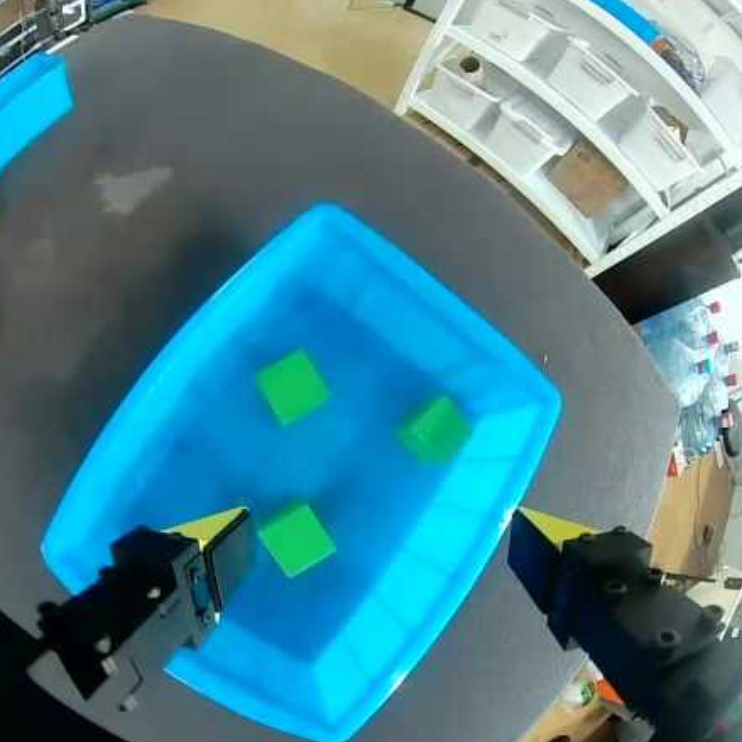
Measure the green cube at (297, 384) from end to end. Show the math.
Actual size ≈ 2.9 cm
Endpoints: (267, 402), (317, 373)
Size in pixels = √((317 − 267)² + (402 − 373)²) = 58 px
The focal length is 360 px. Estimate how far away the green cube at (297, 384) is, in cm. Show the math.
Distance = focal length × actual size / size in pixels = 360 × 2.9 / 58 = 18.0 cm
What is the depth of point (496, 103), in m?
1.021
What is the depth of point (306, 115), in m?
0.256
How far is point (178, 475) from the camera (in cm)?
17.1
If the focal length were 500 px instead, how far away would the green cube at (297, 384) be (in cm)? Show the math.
Distance = focal length × actual size / size in pixels = 500 × 2.9 / 58 = 25.0 cm
